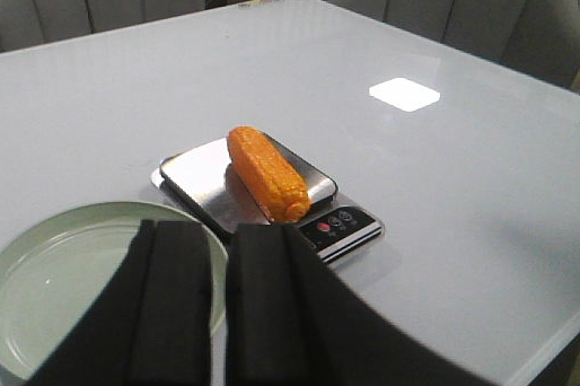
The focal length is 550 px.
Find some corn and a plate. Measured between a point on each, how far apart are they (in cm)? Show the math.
Corn: pixel (279, 190), depth ≈ 47.1 cm
Plate: pixel (43, 280), depth ≈ 45.9 cm
Gap across the image ≈ 20.9 cm
Depth gap = 47.1 - 45.9 = 1.2 cm
Distance = sqrt(gap across the image^2 + depth gap^2) = sqrt(20.9^2 + 1.2^2) = 20.9 cm
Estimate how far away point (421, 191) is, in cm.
59.6
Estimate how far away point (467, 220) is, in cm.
55.8
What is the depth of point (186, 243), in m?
0.103
